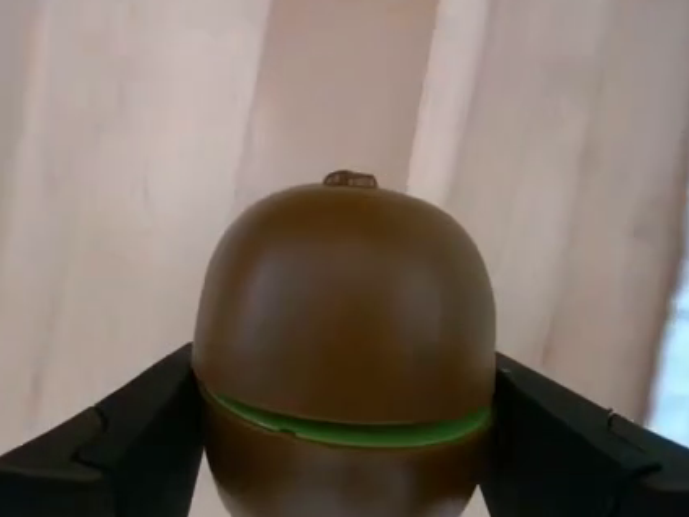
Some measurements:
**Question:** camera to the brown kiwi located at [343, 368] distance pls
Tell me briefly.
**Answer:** Its depth is about 0.070 m.

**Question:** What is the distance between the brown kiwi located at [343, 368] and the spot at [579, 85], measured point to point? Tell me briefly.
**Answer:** It's about 0.118 m.

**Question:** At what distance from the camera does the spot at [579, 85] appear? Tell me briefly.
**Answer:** It's about 0.150 m away.

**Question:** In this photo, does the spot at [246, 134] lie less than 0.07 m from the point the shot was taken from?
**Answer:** nope

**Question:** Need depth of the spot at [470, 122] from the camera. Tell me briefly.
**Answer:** Approximately 0.148 m.

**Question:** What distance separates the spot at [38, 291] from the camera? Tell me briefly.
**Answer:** 0.141 m.

